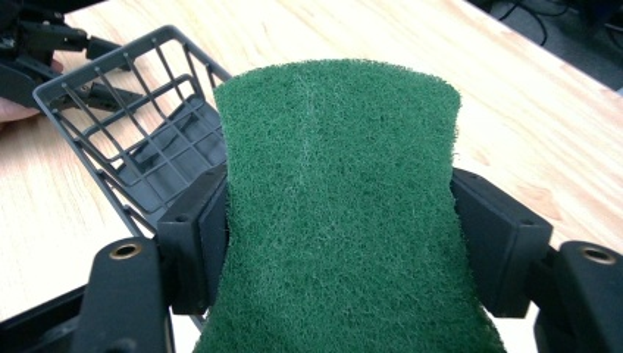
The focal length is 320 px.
Depth to the spot at pixel column 390, row 127, please.
84 mm
nearer the camera? the spot at pixel column 137, row 62 or the spot at pixel column 244, row 189
The spot at pixel column 244, row 189
Which is nearest the camera out of the spot at pixel column 501, row 18 and the spot at pixel column 482, row 218?
The spot at pixel column 482, row 218
does the spot at pixel column 495, row 299 sit further than 100 mm away from the lens
No
How far apart, point to point, are the spot at pixel column 244, row 189 and the spot at pixel column 390, row 127?
42 mm
Between the spot at pixel column 501, row 18 and the spot at pixel column 307, row 333, what's the distance?
1775 mm
Give the depth of the spot at pixel column 307, row 333 relative to the camera.
71 mm
Roughly how far is the spot at pixel column 495, row 299 from the spot at pixel column 482, row 218 in the actual scene?
19 mm
